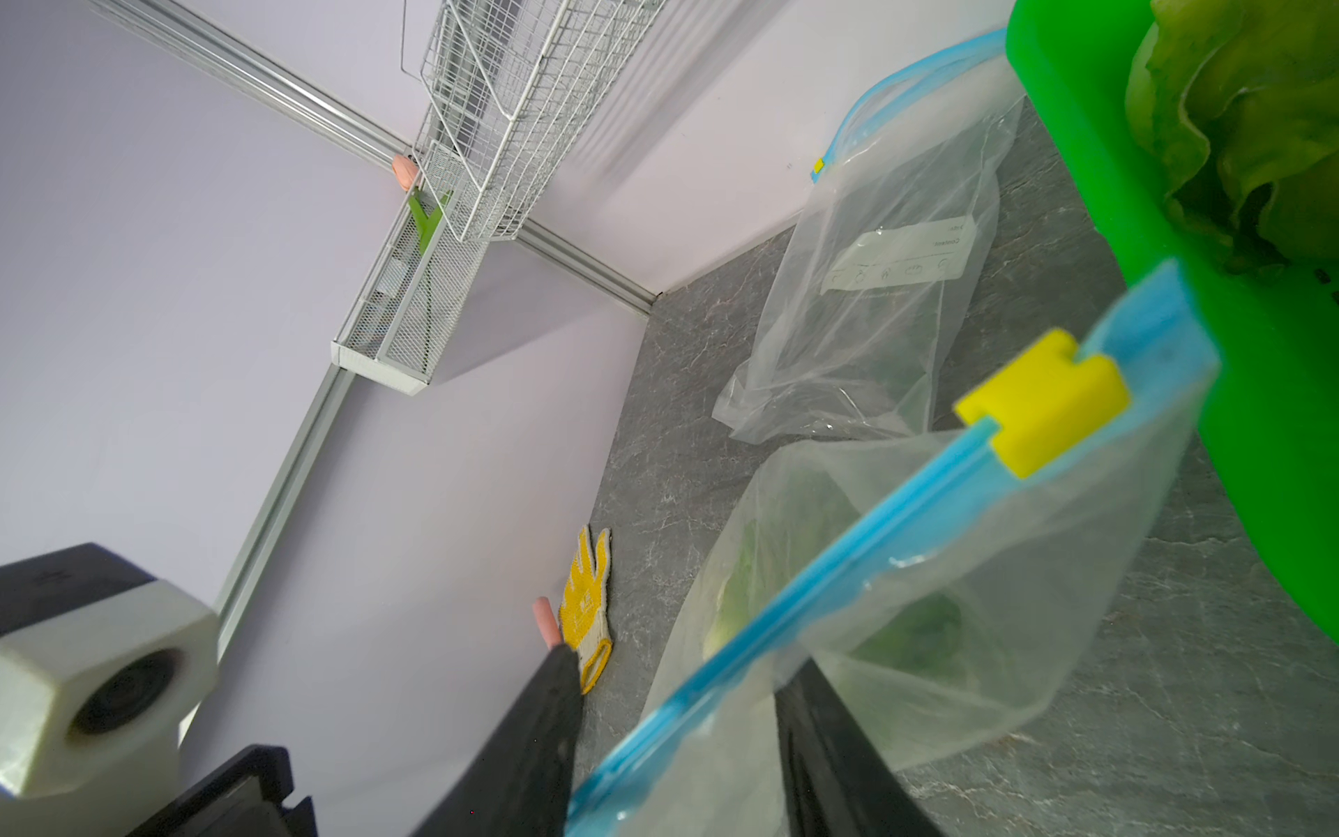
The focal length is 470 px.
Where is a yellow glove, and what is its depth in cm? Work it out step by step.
Position in the image: (583, 617)
Edges: (584, 527), (586, 692)
Span in the image = sqrt((586 - 584)^2 + (692 - 527)^2) = 165 px
Physical span: about 21.1 cm
Distance from the camera = focal length * physical span / span in the image = 470 * 21.1 / 165 = 60.1 cm
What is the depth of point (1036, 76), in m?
0.238
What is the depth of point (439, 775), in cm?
63.1
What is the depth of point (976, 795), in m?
0.235
